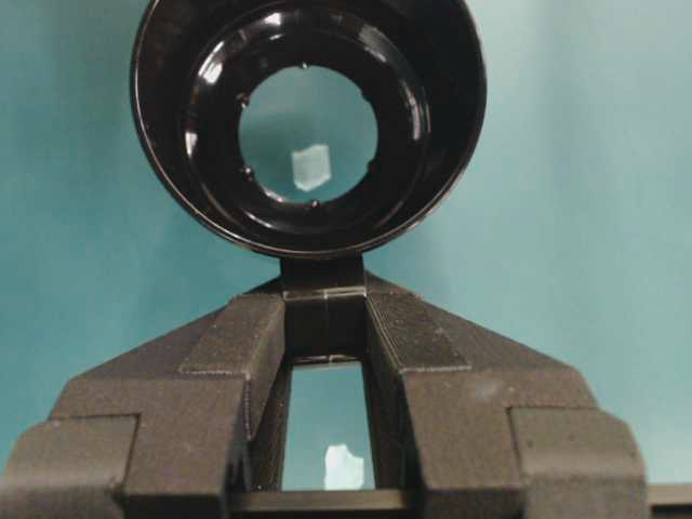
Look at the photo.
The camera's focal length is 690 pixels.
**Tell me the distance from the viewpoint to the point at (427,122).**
Roughly 15.3 centimetres from the viewpoint.

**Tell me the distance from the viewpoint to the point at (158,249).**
Roughly 21.3 centimetres from the viewpoint.

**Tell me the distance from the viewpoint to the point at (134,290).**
Roughly 21.1 centimetres from the viewpoint.

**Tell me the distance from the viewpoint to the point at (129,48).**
Roughly 21.8 centimetres from the viewpoint.

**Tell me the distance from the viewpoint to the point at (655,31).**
Roughly 21.5 centimetres from the viewpoint.

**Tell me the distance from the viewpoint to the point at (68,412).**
Roughly 9.0 centimetres from the viewpoint.

